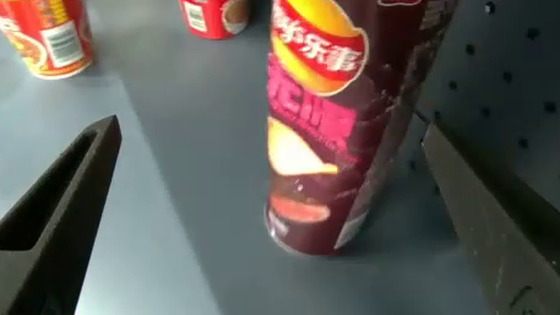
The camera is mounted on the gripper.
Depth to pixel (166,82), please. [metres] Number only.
0.394

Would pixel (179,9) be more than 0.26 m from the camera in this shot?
Yes.

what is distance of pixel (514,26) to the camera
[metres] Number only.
0.196

